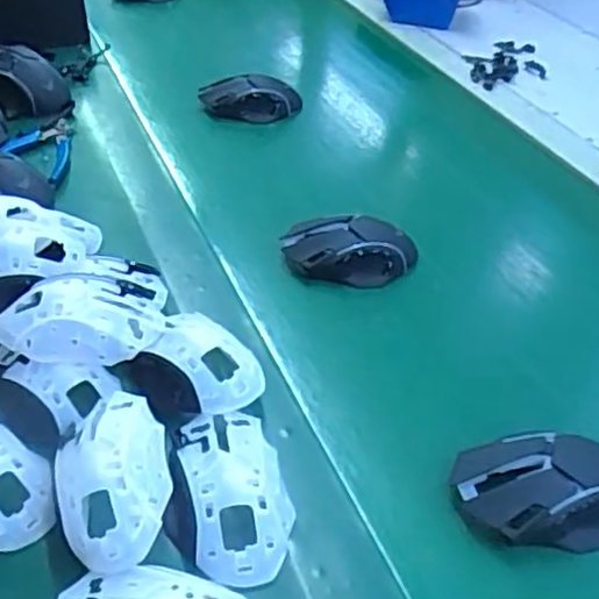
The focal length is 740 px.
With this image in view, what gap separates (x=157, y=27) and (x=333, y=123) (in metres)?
0.47

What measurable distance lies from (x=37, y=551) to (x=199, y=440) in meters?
0.12

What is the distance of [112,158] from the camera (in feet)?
2.50

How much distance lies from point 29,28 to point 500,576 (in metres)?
0.88

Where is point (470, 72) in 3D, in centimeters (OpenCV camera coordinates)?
(21.5, -28.8, 94.7)

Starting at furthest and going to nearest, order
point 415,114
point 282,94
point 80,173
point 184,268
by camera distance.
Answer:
point 415,114
point 282,94
point 80,173
point 184,268

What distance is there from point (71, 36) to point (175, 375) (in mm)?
672

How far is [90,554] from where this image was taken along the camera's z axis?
16.11 inches

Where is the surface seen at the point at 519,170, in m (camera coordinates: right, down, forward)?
(0.249, -0.148, 0.864)

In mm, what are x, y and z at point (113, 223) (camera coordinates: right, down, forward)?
(-172, -70, 669)

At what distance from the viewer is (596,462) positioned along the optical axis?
0.48m

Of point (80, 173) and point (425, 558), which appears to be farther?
point (80, 173)

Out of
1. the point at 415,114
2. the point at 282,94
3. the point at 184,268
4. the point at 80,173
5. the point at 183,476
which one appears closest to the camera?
the point at 183,476

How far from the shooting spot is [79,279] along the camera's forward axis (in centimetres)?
51.9

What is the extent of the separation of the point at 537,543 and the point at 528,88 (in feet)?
2.06

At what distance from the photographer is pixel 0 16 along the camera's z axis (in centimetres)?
96.0

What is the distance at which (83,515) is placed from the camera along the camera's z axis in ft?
1.36

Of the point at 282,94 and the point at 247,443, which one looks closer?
the point at 247,443

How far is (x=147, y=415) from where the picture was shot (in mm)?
467

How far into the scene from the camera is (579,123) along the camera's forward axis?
2.839 feet

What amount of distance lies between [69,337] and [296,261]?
0.21 metres

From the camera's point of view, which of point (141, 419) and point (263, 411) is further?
point (263, 411)

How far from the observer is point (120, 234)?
655mm
